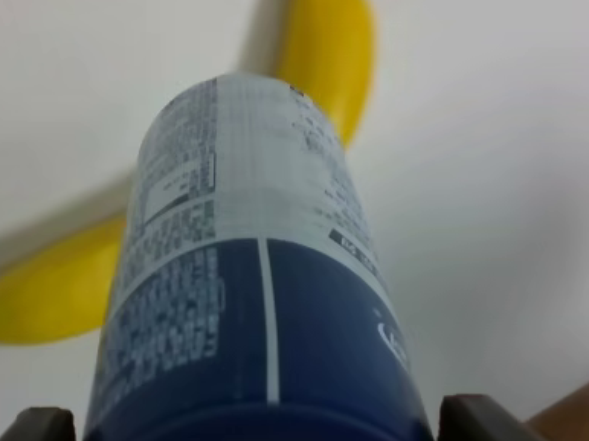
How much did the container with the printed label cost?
Can't tell from the photo.
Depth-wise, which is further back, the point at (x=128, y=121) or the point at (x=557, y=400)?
The point at (x=557, y=400) is further.
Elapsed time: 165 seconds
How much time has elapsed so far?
165 seconds have elapsed.
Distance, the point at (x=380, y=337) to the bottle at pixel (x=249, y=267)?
1.9 cm or so.
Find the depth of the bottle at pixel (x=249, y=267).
About 11.9 cm.
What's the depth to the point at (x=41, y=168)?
Looks like 31.7 cm.
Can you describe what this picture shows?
A rounded container with a white and dark blue printed label is seen close up, with a blurry curved yellow object behind it on a pale surface and dark gripper tips at the bottom edge.
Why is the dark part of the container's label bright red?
It's not red; it's dark blue.
